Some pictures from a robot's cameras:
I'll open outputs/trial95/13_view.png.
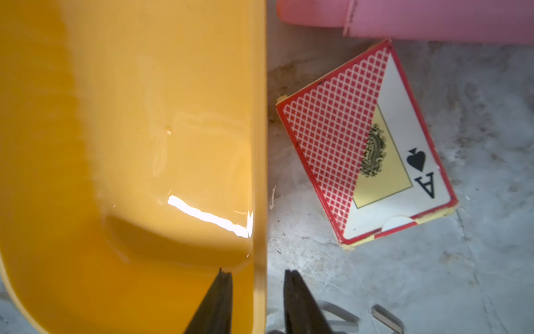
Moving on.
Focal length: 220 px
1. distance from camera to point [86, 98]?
around 156 mm
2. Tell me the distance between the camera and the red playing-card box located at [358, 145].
around 124 mm
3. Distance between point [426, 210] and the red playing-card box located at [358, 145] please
around 50 mm
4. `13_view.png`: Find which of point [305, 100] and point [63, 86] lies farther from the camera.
point [63, 86]
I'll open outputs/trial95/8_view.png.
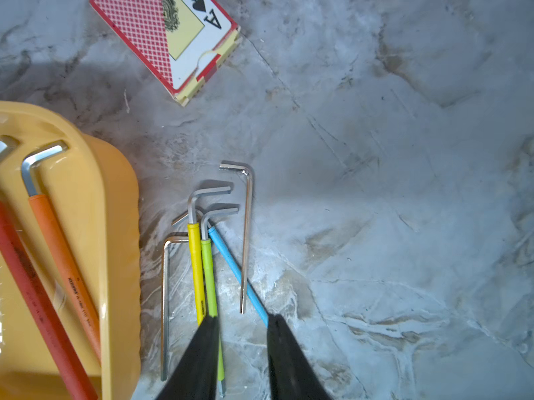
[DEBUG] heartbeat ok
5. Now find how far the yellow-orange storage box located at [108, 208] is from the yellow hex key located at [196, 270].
around 82 mm
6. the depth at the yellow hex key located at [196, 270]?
around 180 mm
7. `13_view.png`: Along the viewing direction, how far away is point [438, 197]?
around 123 mm
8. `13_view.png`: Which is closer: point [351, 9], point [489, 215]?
point [351, 9]
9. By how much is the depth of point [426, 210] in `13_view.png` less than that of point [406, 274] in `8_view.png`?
79 mm
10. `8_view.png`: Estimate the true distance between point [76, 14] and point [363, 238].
around 292 mm
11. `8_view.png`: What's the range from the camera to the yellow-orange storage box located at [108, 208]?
around 125 mm
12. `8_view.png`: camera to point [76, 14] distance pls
around 165 mm
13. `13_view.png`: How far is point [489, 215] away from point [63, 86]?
around 288 mm
